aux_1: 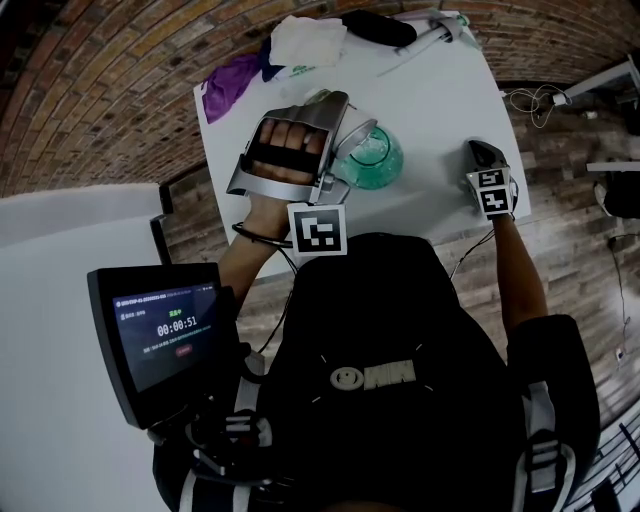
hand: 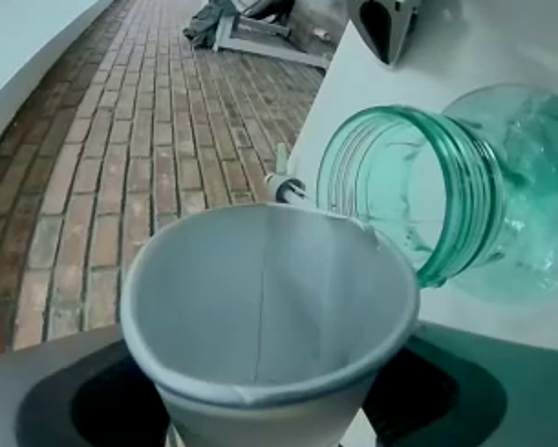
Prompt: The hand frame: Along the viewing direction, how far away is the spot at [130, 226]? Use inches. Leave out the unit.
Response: 20

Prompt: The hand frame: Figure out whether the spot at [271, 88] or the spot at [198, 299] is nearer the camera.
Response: spot at [198, 299]

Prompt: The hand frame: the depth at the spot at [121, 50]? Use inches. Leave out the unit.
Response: 39

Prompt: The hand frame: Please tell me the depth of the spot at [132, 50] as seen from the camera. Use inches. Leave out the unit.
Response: 41

